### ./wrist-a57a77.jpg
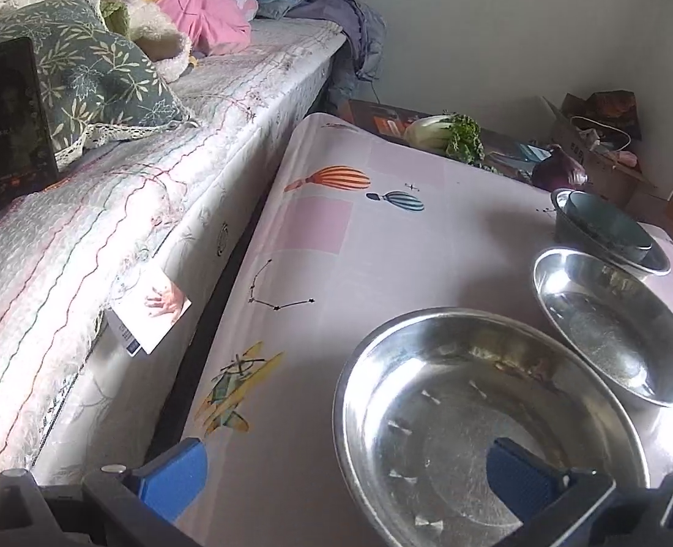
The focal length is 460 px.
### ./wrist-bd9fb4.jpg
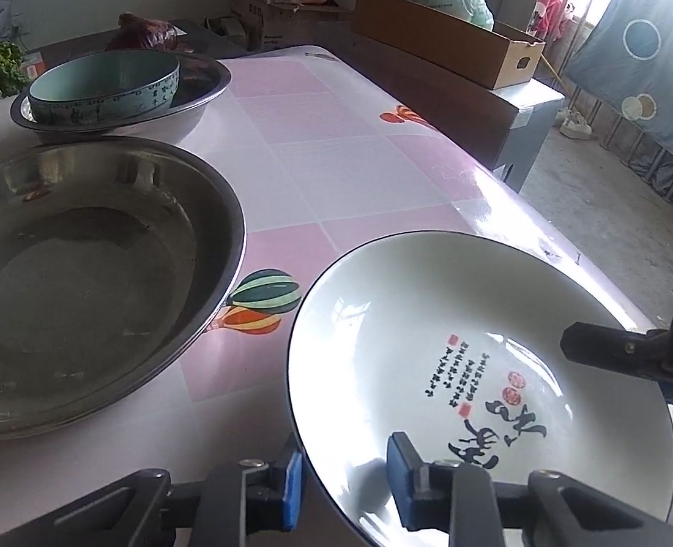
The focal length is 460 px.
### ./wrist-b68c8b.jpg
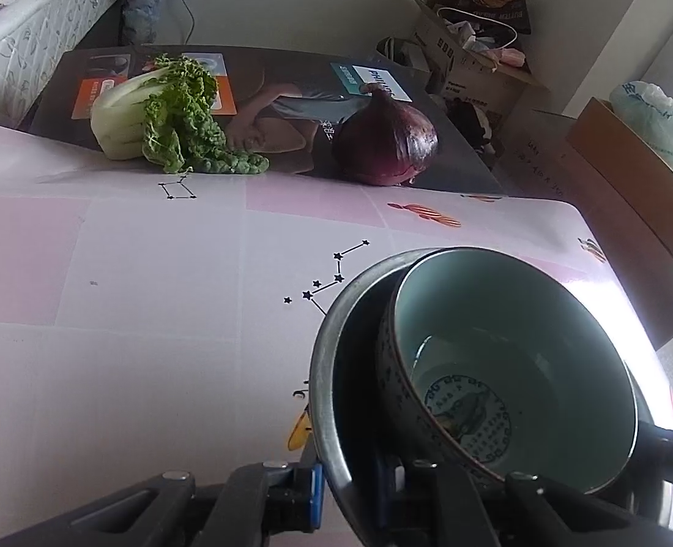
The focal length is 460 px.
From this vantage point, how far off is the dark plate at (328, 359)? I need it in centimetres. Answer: 13.6 cm.
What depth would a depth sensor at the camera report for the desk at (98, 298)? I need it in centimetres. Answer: 23.2 cm.
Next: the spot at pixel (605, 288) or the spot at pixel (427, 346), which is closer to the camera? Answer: The spot at pixel (427, 346).
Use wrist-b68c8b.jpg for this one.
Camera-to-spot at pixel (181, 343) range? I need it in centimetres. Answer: 22.9 cm.
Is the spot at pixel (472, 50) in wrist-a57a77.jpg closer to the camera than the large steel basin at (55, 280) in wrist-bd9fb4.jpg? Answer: No.
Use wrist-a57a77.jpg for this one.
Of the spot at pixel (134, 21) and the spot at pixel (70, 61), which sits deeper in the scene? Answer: The spot at pixel (134, 21).
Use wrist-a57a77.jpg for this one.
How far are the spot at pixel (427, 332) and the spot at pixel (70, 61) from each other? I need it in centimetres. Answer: 39.2 cm.
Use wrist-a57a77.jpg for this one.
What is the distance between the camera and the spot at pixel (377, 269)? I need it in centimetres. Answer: 37.9 cm.
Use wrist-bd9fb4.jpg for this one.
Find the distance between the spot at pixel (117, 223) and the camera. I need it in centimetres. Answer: 23.6 cm.
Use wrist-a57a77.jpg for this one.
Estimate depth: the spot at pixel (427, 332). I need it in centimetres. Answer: 28.6 cm.
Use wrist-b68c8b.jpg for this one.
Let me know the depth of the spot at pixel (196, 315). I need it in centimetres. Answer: 24.3 cm.
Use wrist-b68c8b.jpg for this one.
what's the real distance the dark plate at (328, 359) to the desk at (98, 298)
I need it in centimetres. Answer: 16.3 cm.
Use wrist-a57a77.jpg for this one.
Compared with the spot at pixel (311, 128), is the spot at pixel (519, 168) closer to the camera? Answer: No.
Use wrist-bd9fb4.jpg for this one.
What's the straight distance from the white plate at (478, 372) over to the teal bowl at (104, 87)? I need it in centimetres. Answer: 34.5 cm.
